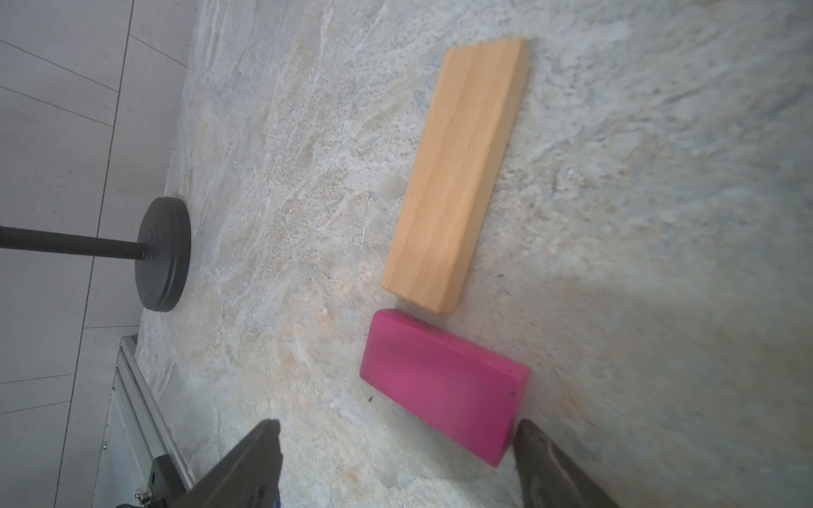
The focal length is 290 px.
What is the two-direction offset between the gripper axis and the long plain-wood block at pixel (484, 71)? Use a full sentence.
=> To line the gripper up with the long plain-wood block at pixel (484, 71) in its own frame, it should move 3.0 cm right and 10.1 cm up.
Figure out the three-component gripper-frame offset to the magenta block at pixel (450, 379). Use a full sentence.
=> The gripper-frame move from the fingertips to the magenta block at pixel (450, 379) is 1.9 cm right, 1.1 cm up and 1.0 cm forward.
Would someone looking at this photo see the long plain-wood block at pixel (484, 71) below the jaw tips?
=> No.
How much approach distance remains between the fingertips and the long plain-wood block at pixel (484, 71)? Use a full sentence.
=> Moving straight along its axis, the tool tip reaches the level of the long plain-wood block at pixel (484, 71) after 5.6 cm.
